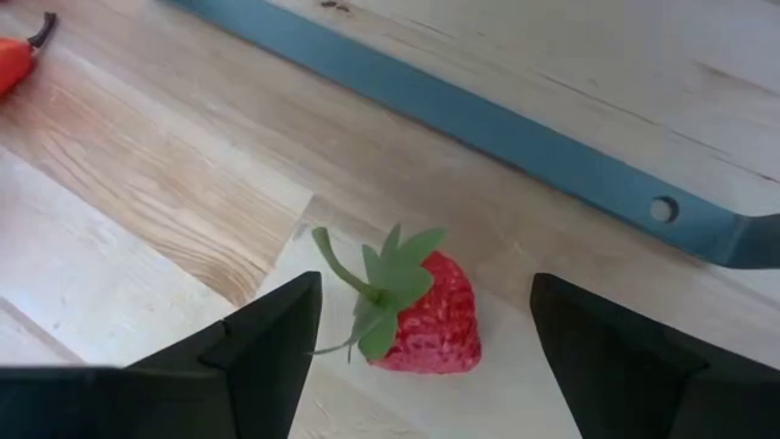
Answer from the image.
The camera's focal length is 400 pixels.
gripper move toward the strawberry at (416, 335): 0.1 inches left, then 0.3 inches down, then 0.4 inches back
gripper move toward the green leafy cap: 0.3 inches left, then 0.0 inches up, then 0.0 inches back
